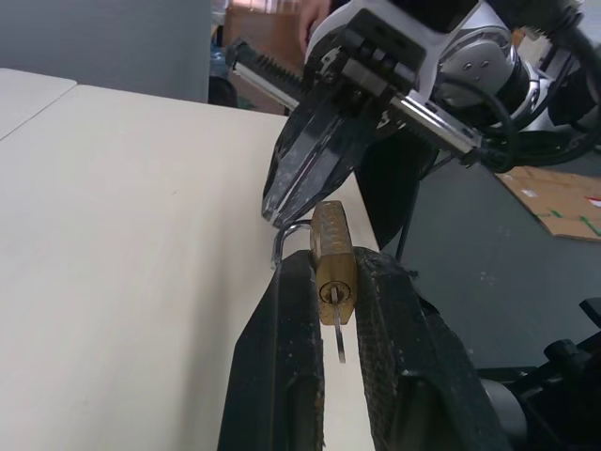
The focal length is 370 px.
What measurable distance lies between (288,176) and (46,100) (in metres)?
0.46

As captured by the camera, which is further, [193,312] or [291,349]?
[193,312]

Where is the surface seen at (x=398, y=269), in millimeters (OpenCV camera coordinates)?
(22, 9, 82)

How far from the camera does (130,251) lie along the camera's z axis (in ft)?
0.91

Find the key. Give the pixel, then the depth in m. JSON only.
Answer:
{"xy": [338, 331], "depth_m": 0.094}

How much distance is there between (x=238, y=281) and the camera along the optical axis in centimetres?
27.6

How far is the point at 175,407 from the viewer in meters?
0.20

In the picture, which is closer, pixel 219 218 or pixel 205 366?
pixel 205 366

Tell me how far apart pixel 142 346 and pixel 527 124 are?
12.14 inches

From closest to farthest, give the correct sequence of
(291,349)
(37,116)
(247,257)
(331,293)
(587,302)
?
(291,349)
(331,293)
(247,257)
(37,116)
(587,302)

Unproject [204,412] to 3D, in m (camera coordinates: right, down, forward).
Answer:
(-0.052, 0.100, 0.198)

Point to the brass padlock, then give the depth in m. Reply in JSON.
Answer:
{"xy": [334, 259], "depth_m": 0.090}

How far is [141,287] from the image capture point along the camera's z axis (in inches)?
9.96

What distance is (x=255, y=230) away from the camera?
0.32m

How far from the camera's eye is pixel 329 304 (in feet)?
0.31

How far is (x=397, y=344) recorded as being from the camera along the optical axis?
0.06 m

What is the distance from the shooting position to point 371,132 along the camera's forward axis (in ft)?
0.50

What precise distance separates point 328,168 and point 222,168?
0.894 ft
